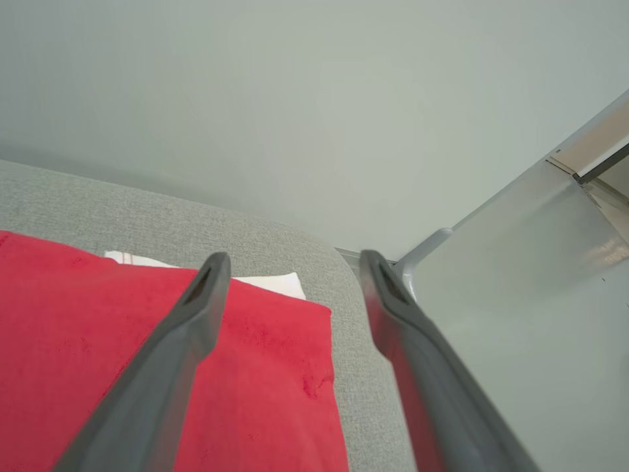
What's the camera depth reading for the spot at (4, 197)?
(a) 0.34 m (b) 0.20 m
(b)
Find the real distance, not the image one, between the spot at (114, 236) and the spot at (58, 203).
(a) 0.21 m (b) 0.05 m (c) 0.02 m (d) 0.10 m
(b)
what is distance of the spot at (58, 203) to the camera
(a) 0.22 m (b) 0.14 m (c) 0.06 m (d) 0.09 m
(a)
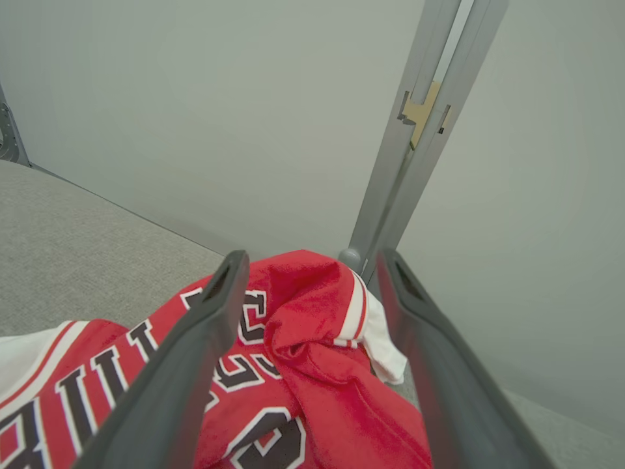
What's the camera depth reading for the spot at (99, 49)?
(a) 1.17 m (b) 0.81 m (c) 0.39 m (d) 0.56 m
(d)
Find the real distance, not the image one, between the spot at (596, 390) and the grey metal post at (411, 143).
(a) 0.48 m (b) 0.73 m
(a)
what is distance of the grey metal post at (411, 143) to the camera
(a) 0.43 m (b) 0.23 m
(a)
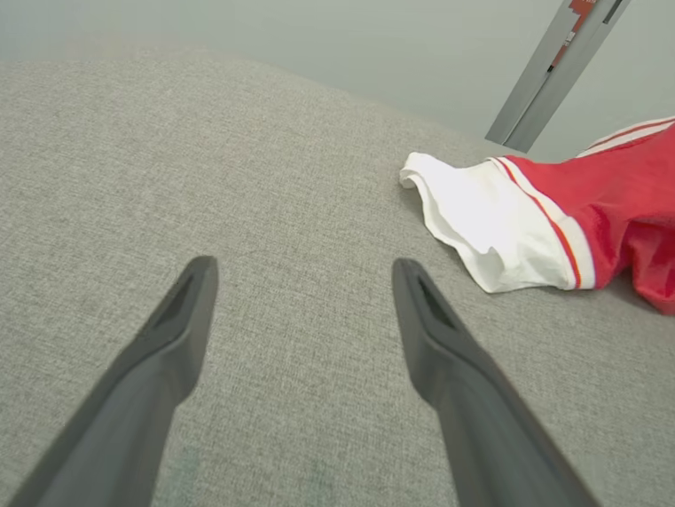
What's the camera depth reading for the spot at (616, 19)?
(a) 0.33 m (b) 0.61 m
(b)
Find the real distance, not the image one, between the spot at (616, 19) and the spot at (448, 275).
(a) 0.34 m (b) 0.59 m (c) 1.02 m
(b)
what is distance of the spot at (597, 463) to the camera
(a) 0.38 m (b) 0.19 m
(b)
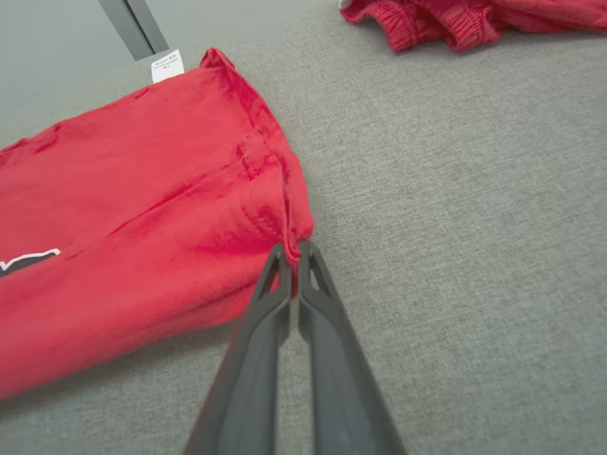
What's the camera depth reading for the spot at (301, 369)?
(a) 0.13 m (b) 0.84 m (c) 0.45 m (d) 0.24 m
(a)
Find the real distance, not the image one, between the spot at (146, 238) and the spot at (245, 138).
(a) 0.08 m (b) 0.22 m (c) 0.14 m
(a)
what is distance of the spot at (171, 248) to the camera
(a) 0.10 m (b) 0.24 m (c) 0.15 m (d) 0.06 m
(c)
